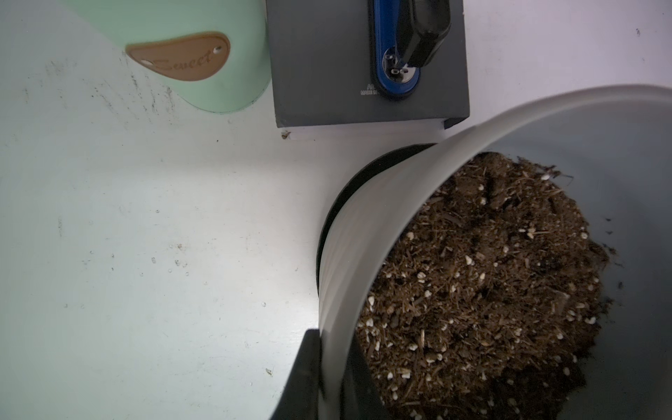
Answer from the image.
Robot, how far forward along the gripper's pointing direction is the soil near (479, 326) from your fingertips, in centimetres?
~3.8 centimetres
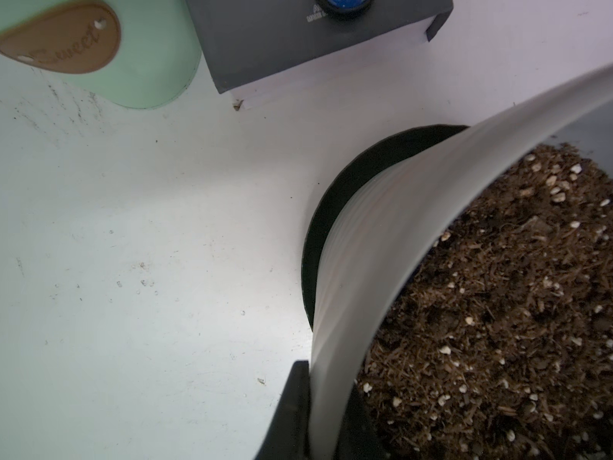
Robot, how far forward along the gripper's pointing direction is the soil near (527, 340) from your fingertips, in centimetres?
~3.3 centimetres
